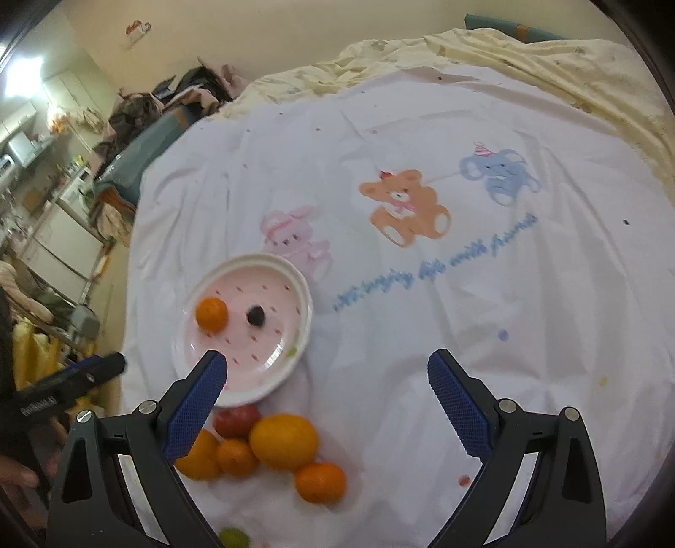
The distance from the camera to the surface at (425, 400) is 20.3 cm.
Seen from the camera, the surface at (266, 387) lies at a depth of 23.7 cm.
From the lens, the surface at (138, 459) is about 4.1 cm away.
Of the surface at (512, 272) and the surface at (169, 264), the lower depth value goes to the surface at (512, 272).
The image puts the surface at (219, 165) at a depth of 53.9 cm.
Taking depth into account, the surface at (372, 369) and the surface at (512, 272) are 17.7 cm apart.
